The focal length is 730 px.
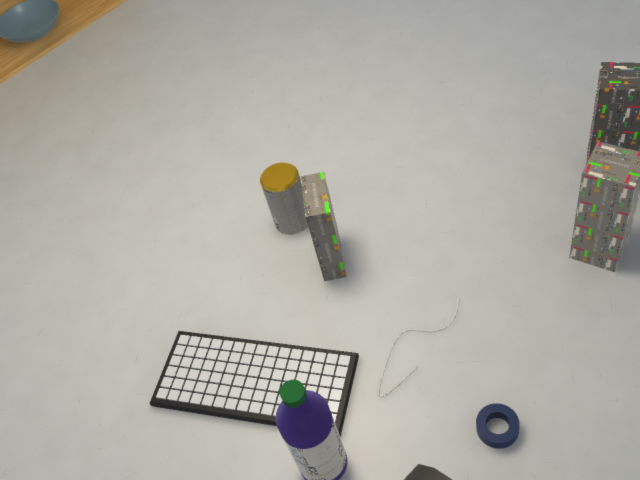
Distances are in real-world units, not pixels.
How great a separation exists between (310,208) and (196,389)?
325 millimetres

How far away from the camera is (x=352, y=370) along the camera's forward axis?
108.3 cm

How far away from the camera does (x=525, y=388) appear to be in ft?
3.390

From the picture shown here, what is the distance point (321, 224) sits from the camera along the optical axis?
43.29 inches

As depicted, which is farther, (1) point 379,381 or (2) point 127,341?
(2) point 127,341

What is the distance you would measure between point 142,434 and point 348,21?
102.3cm

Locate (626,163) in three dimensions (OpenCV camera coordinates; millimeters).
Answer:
(422, -105, 1002)

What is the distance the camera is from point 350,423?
3.432ft

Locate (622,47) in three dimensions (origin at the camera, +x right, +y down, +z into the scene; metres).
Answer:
(0.599, -0.381, 1.441)

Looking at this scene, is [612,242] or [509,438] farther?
[612,242]

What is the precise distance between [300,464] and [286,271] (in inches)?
14.84

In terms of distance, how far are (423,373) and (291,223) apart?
1.161 ft

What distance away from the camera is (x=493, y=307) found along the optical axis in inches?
44.26

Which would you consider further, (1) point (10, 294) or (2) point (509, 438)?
(1) point (10, 294)

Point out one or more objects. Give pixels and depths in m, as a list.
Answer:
- box [606, 206]: 1.029 m

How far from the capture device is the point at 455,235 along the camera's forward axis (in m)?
1.223

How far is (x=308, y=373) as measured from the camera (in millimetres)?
1092

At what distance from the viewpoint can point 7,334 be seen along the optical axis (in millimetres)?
1258
